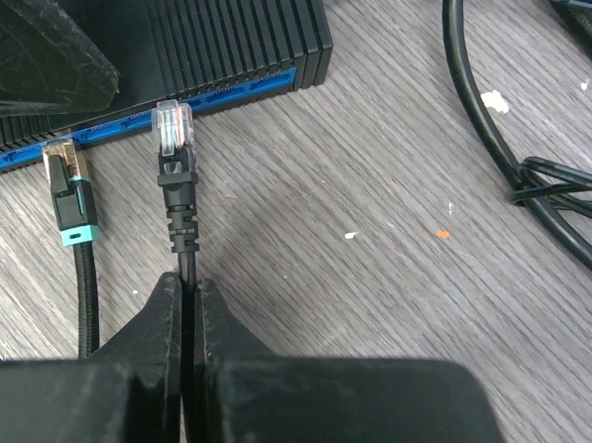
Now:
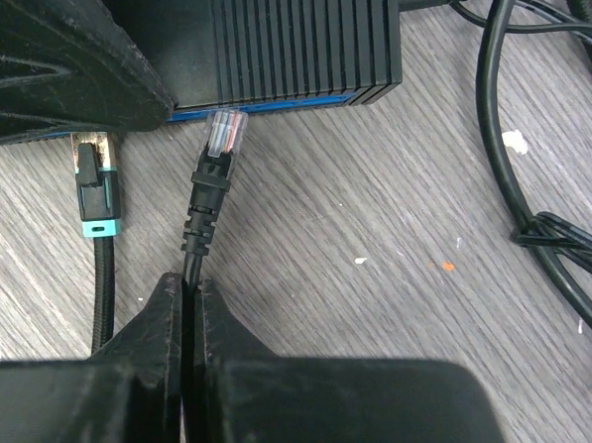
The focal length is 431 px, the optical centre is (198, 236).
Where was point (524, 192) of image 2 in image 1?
[511, 149]
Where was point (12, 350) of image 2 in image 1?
[15, 351]
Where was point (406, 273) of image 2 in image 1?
[399, 244]
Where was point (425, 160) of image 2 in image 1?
[404, 129]
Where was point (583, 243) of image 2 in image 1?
[574, 180]
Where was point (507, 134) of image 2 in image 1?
[485, 95]
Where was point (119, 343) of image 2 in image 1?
on the gripper
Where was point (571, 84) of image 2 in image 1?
[544, 40]
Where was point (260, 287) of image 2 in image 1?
[251, 271]
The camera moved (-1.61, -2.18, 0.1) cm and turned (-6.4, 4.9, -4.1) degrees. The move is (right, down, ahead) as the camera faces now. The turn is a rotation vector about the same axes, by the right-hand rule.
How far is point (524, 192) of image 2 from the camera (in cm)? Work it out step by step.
In image 1: (511, 149)
Lens distortion: small
With the camera's turn undone = (511, 149) rotated by (6.4, -4.9, 4.1) degrees = (472, 125)
Shift in y = 125 − 192 = -67 px
Pixels from centre = 125 − 236 = -111 px
Depth = (focal length × move down − pixels from centre × move ahead) / shift = (431 × (-2.18) − (-111) × 0.1) / (-67) = (-939.58 − (-11.1)) / (-67) = -928.48 / (-67) = 13.9 cm
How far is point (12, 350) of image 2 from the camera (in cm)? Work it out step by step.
In image 1: (15, 351)
Lens distortion: small
With the camera's turn undone = (15, 351) rotated by (6.4, -4.9, 4.1) degrees = (-32, 290)
Shift in y = 290 − 350 = -60 px
Pixels from centre = 290 − 236 = 54 px
Depth = (focal length × move down − pixels from centre × move ahead) / shift = (431 × (-2.18) − 54 × 0.1) / (-60) = (-939.58 − 5.4) / (-60) = -944.98 / (-60) = 15.7 cm
